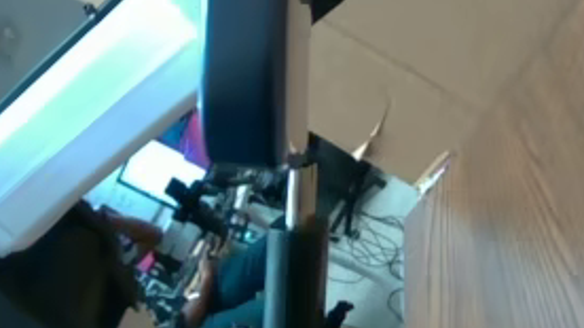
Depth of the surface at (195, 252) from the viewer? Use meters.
2.823
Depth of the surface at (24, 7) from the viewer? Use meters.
4.377
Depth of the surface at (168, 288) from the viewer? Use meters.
2.717
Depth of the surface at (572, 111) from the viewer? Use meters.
0.692
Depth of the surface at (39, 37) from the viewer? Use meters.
4.468
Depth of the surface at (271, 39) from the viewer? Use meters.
0.064
